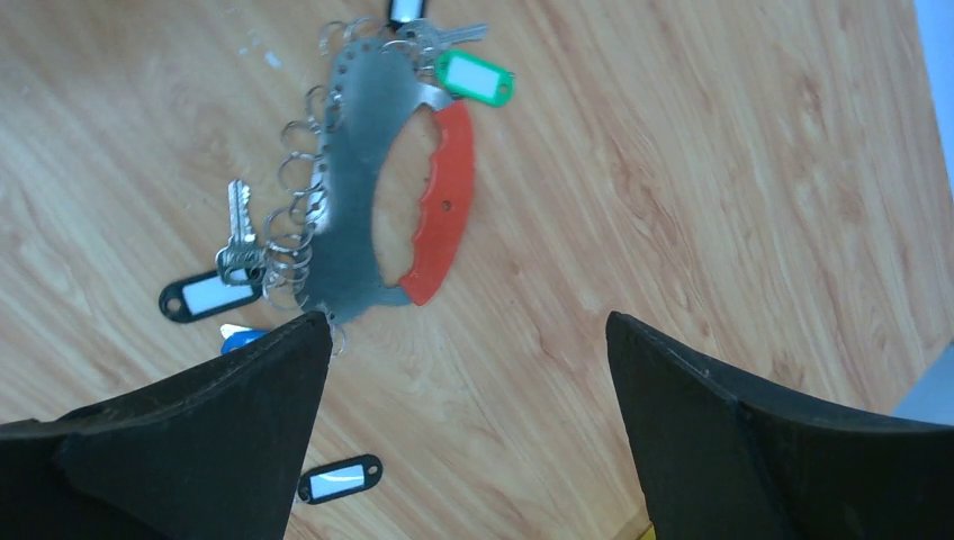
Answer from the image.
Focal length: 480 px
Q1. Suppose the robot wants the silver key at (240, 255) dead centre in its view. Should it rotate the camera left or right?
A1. Left

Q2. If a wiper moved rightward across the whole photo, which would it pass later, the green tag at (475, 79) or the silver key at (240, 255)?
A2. The green tag

